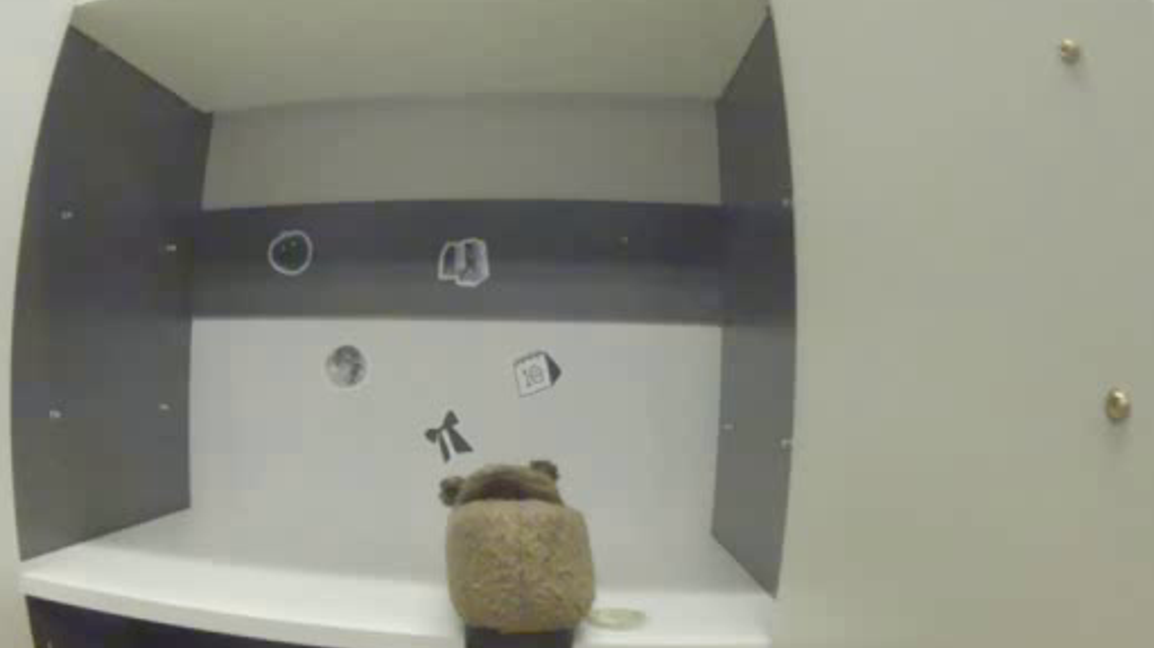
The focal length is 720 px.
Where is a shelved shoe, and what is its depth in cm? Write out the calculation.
Position in the image: (518, 558)
Opposite edges: (445, 564), (591, 556)
Span in pixels = √((591 - 445)² + (564 - 556)²) = 146 px
Actual span ≈ 6.9 cm
Depth = focal length × actual span / span in pixels = 720 × 6.9 / 146 = 34.0 cm
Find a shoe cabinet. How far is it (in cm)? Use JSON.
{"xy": [439, 16], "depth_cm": 44.9}
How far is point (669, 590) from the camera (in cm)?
43.8
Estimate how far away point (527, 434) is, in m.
0.624
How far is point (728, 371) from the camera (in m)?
0.569
